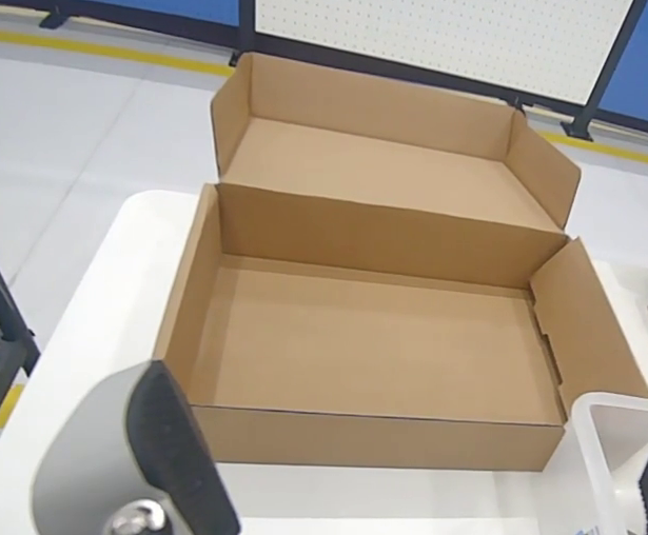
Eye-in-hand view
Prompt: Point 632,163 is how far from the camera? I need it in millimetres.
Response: Around 2191 millimetres.

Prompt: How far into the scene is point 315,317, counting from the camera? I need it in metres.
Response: 0.428 metres or so.

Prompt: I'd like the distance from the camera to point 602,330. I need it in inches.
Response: Approximately 14.4 inches.

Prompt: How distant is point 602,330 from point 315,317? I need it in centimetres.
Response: Around 23.1 centimetres.

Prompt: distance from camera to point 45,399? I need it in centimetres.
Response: It's roughly 34.6 centimetres from the lens.

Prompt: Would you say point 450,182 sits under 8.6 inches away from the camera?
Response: no

